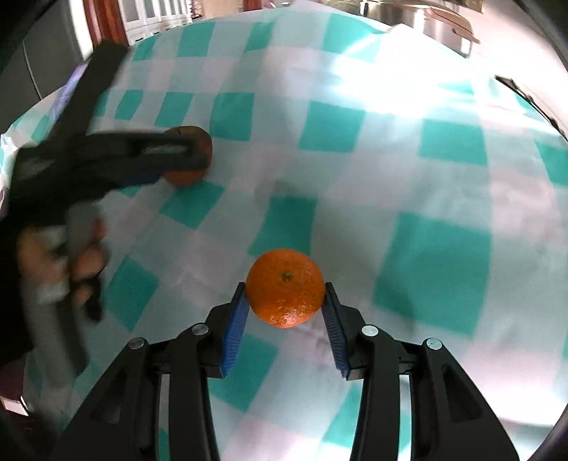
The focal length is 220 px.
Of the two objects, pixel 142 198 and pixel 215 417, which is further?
pixel 142 198

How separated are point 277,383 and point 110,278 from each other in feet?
0.613

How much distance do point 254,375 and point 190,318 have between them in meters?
0.065

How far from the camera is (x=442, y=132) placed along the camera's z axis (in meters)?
0.139

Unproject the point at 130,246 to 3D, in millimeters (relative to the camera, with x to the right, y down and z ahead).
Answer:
(-158, 9, 187)

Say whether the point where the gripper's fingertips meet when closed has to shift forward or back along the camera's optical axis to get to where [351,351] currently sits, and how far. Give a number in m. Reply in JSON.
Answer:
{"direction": "back", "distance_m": 0.060}

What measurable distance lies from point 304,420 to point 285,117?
0.878ft

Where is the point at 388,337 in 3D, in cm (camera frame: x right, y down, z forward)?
(4.0, 3.8, 7.0)

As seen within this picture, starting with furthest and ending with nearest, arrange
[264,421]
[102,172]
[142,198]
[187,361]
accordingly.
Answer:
[142,198] > [264,421] > [102,172] > [187,361]

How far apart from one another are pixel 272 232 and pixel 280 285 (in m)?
0.089

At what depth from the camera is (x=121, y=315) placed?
0.151 m

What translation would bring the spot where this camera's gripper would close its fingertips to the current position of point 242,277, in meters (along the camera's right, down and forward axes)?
(-0.033, -0.006, 0.041)

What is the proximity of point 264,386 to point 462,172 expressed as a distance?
224mm

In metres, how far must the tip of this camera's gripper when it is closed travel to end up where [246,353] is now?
0.055

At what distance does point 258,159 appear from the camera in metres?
0.217

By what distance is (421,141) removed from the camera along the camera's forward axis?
0.149m

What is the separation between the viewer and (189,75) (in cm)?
22.0

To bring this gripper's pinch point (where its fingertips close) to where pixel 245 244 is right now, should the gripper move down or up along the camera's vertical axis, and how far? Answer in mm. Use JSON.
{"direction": "up", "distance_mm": 32}

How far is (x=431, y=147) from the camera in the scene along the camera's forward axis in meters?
0.144

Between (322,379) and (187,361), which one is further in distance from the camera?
(322,379)

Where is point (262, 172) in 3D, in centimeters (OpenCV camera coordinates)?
(-2.0, -6.6, 21.3)

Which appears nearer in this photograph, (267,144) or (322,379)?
(322,379)

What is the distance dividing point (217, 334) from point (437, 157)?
0.198 metres

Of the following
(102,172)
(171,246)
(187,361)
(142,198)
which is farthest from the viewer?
(142,198)

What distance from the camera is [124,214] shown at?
209mm

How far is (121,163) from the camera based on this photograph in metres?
0.096

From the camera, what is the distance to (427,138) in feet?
0.480
